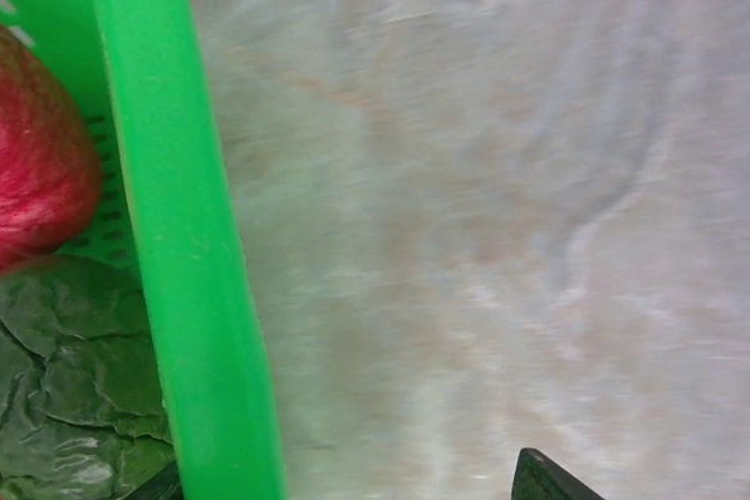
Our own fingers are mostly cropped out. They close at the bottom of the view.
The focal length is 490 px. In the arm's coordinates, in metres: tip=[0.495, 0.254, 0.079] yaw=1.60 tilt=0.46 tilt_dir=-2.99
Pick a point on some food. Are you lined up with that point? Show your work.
Food: pixel (55, 411)
Where the gripper would land: (375, 402)
Gap right in the image ≈ -0.065 m
Gap up in the image ≈ 0.012 m
Image right, in the arm's axes = (cos(yaw), sin(yaw)) = (cos(1.60), sin(1.60)) = (-0.029, 1.000)
Image up, in the arm's axes = (-sin(yaw), cos(yaw)) = (-1.000, -0.029)
Move = gap right × image right + gap up × image up = -0.065 × (-0.029, 1.000) + 0.012 × (-1.000, -0.029) = (-0.010, -0.065) m
New position = tip + move = (0.495, 0.254) + (-0.010, -0.065) = (0.485, 0.189) m
Length of the move = √((-0.010)² + (-0.065)²) = 0.066 m
Lined up (within 0.02 m)? 0.066 ≥ 0.02, so no
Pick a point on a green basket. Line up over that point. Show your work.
Green basket: pixel (123, 52)
Where the gripper would land: (375, 402)
Gap right in the image ≈ -0.033 m
Gap up in the image ≈ 0.072 m
Image right, in the arm's axes = (cos(yaw), sin(yaw)) = (cos(1.60), sin(1.60)) = (-0.029, 1.000)
Image up, in the arm's axes = (-sin(yaw), cos(yaw)) = (-1.000, -0.029)
Move = gap right × image right + gap up × image up = -0.033 × (-0.029, 1.000) + 0.072 × (-1.000, -0.029) = (-0.071, -0.035) m
New position = tip + move = (0.495, 0.254) + (-0.071, -0.035) = (0.424, 0.219) m
Length of the move = √((-0.071)² + (-0.035)²) = 0.079 m
Lined up to begin with (within 0.02 m)? 0.079 ≥ 0.02, so no
